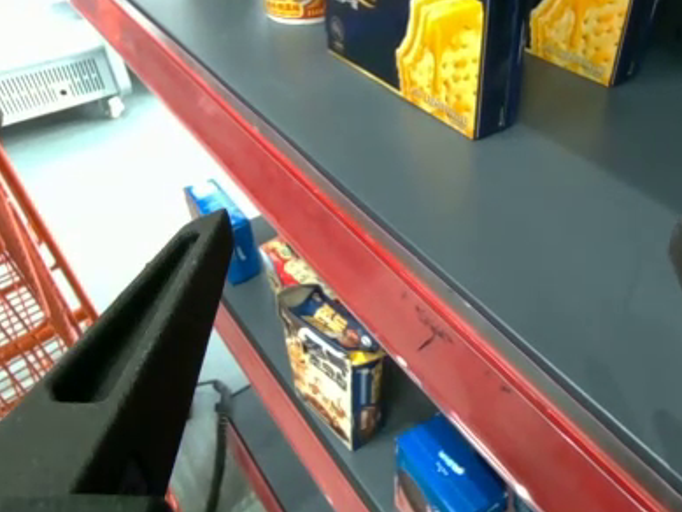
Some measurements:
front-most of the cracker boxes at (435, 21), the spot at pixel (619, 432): spot at pixel (619, 432)
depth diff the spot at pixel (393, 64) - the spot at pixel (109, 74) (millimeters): -1583
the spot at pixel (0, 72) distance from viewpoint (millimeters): 1828
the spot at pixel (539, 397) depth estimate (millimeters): 237
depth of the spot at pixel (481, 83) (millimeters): 333
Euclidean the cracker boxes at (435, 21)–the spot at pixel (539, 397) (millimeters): 225
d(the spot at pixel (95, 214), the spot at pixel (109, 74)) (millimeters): 550
